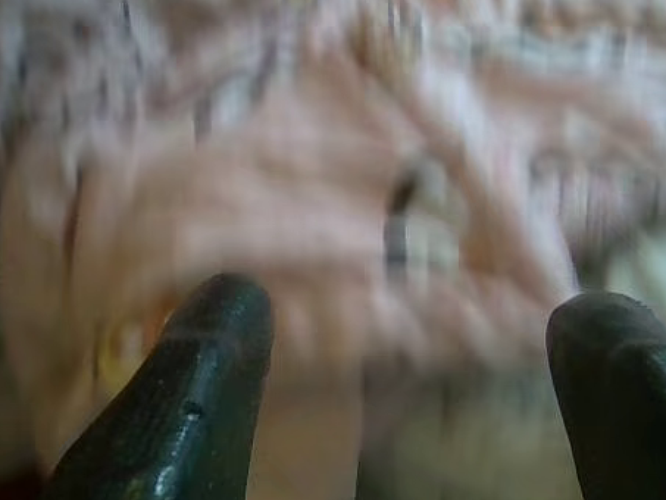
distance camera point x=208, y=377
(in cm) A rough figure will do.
7 centimetres

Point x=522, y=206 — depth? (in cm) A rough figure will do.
29 centimetres

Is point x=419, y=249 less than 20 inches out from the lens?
yes

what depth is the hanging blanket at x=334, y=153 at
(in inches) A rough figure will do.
12 inches

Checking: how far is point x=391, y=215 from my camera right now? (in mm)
283 millimetres

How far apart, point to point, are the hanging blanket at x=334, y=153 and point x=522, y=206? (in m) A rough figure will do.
0.10 metres

